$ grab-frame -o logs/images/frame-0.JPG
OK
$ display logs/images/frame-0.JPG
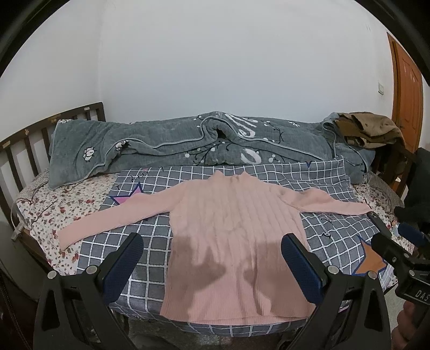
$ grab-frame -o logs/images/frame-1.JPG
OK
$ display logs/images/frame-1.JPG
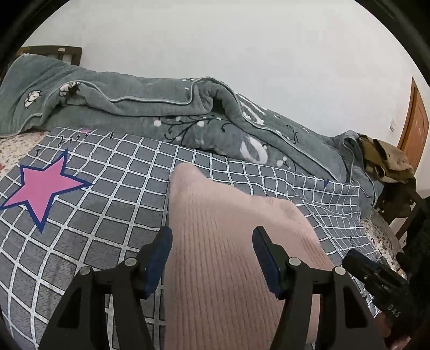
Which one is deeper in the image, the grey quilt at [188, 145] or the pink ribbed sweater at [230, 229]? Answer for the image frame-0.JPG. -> the grey quilt
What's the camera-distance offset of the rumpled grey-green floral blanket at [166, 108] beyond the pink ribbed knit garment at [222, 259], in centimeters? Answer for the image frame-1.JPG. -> 24.8 cm
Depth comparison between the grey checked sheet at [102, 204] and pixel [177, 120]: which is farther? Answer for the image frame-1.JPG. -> pixel [177, 120]
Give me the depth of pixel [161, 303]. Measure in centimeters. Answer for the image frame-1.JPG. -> 12.0 cm
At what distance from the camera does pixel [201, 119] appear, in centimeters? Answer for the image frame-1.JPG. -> 40.3 cm
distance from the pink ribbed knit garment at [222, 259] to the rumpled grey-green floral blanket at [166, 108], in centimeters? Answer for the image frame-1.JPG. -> 38.3 cm
